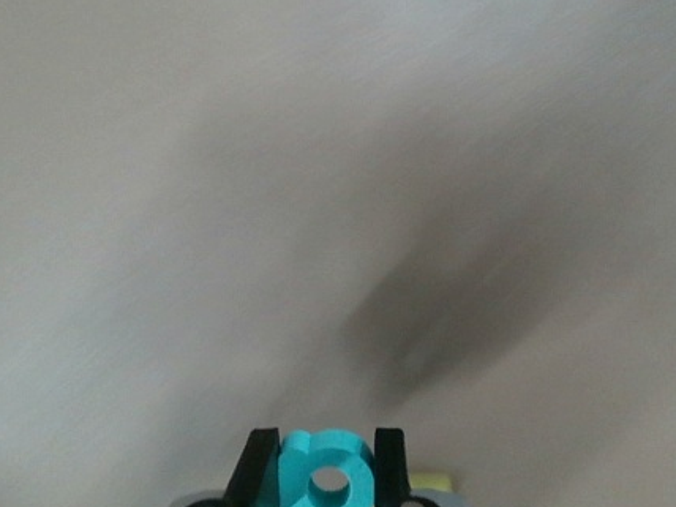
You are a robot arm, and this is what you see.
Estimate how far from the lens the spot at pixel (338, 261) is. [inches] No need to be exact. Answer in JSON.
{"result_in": 7}
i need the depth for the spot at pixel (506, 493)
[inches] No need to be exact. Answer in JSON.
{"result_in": 8}
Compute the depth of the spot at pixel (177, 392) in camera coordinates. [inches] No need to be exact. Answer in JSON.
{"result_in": 8}
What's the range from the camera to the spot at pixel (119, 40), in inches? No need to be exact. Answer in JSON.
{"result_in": 6}
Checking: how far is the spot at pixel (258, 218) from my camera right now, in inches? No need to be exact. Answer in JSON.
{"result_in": 7}
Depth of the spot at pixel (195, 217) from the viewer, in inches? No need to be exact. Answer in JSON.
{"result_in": 7}
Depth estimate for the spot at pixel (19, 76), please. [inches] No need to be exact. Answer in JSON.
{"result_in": 7}
